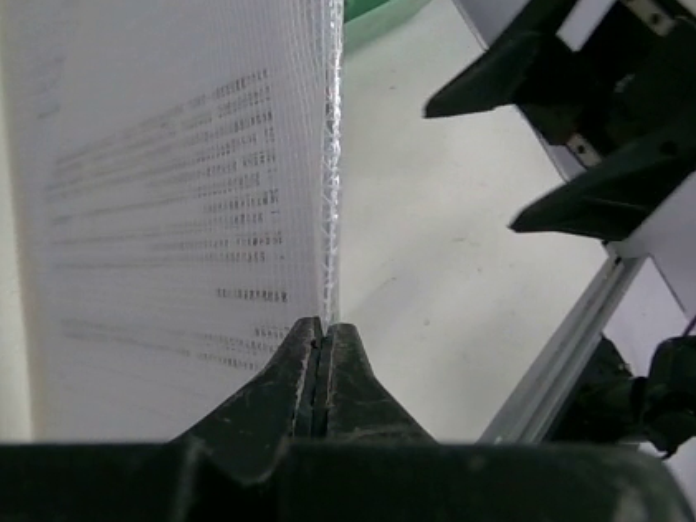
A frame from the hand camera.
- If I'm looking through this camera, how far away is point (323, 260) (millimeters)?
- 145 millimeters
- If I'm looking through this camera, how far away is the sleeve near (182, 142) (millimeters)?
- 179 millimeters
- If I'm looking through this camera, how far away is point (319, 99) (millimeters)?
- 142 millimeters
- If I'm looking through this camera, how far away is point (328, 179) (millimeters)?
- 142 millimeters
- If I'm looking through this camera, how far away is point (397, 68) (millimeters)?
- 650 millimeters
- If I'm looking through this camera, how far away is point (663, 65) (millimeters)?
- 320 millimeters
